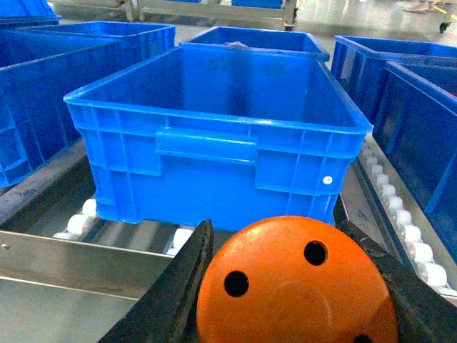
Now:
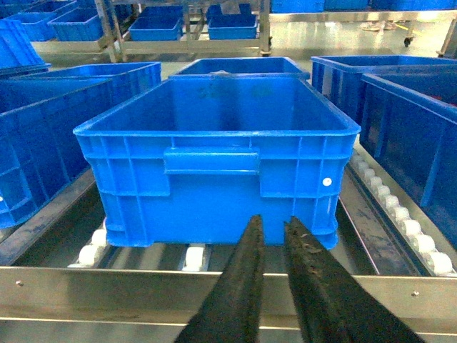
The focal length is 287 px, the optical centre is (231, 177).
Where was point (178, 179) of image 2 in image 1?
[172, 159]
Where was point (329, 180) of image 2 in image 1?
[330, 179]
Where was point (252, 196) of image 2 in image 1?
[246, 186]
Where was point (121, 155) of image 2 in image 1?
[112, 129]
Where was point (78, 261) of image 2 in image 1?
[66, 230]
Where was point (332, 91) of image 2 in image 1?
[351, 76]
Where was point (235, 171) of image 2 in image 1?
[229, 160]
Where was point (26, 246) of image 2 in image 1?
[14, 210]
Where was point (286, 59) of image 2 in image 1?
[308, 36]
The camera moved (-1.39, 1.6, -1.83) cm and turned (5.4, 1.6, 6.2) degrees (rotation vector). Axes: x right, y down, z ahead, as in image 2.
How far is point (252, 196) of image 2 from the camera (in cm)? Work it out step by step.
In image 1: (246, 186)
Lens distortion: small
Without the rotation = (246, 186) rotated by (-5.4, -1.6, -6.2) degrees = (240, 212)
Disparity in y = 212 - 196 = 16 px
Pixels from centre = 212 - 177 = 35 px
Depth = (focal length * move down - pixels from centre * move ahead) / disparity = (287 * 1.6 - 35 * (-1.83)) / 16 = (459.2 - (-64.05)) / 16 = 523.25 / 16 = 32.7 cm
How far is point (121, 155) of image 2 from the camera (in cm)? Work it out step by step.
In image 1: (112, 129)
Lens distortion: small
Without the rotation = (112, 129) rotated by (-5.4, -1.6, -6.2) degrees = (101, 170)
Disparity in x = 101 - 121 = -20 px
Pixels from centre = 101 - 231 = -130 px
Depth = (focal length * move right - pixels from centre * move ahead) / disparity = (287 * (-1.39) - (-130) * (-1.83)) / (-20) = (-398.93 - 237.9) / (-20) = -636.83 / (-20) = 31.8 cm
